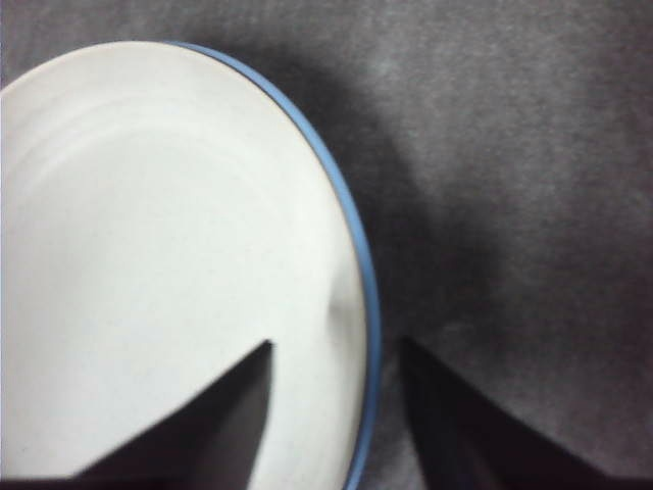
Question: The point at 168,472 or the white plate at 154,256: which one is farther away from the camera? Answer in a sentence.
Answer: Out of the point at 168,472 and the white plate at 154,256, the one further from the camera is the white plate at 154,256.

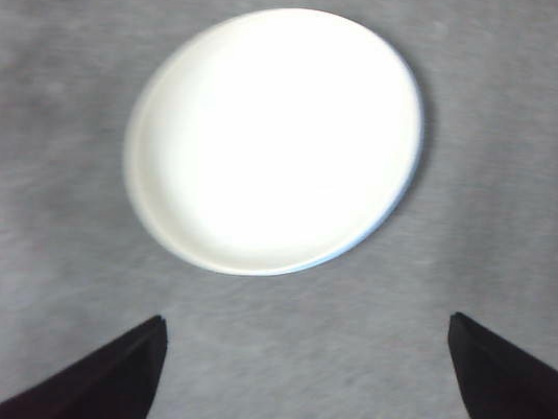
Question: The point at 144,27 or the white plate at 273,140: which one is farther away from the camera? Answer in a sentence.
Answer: Out of the point at 144,27 and the white plate at 273,140, the one further from the camera is the point at 144,27.

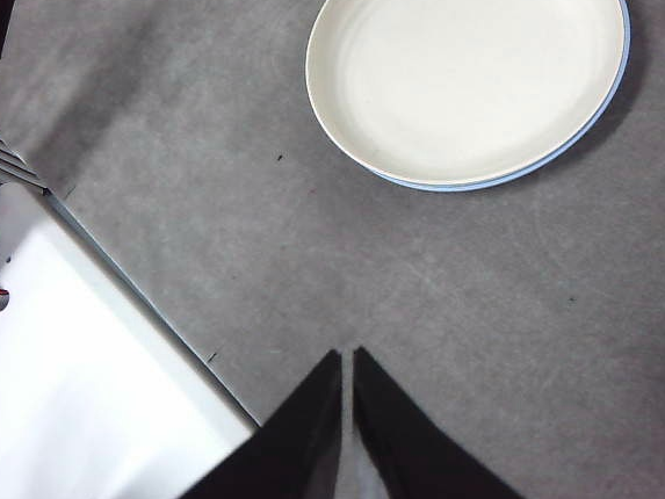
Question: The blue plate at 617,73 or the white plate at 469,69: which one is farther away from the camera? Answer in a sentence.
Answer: Out of the blue plate at 617,73 and the white plate at 469,69, the one further from the camera is the white plate.

